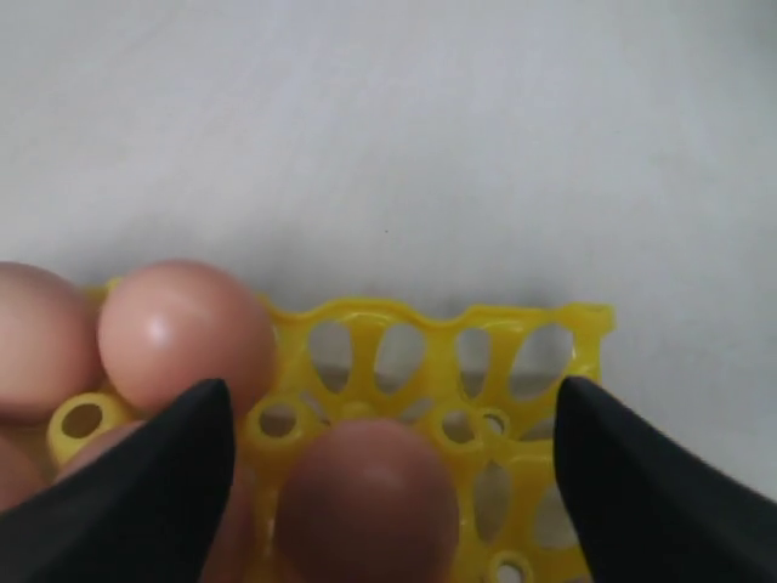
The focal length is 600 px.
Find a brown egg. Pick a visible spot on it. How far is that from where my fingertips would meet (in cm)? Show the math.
Where the fingertips would meet: pixel (394, 423), depth: about 12.0 cm
Brown egg: pixel (368, 509), depth: about 12.4 cm
Ahead = object depth - fingertip depth = 12.4 - 12.0 = 0.4 cm
Right of the fingertips: about -0.5 cm
Down from the fingertips: about 1.9 cm
Distance = sqrt(ahead^2 + right^2 + down^2) = sqrt(0.4^2 + (-0.5)^2 + 1.9^2) = 2.0 cm
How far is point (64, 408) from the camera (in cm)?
15.2
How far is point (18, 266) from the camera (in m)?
0.16
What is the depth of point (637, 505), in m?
0.09
